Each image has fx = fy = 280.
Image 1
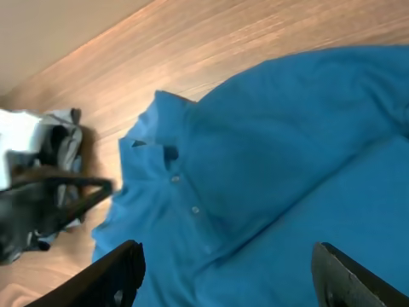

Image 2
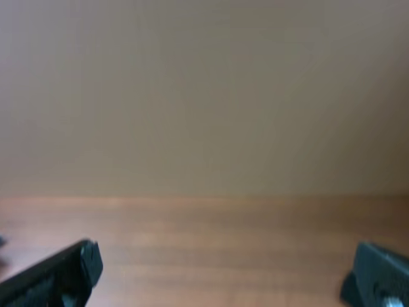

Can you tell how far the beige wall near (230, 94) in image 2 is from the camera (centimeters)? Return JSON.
{"result_cm": 60.7}
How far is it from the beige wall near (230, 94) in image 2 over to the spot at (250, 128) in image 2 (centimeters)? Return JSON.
{"result_cm": 9.7}
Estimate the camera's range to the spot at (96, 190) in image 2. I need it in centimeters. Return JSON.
{"result_cm": 82.1}
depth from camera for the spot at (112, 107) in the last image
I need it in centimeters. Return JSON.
{"result_cm": 66.4}
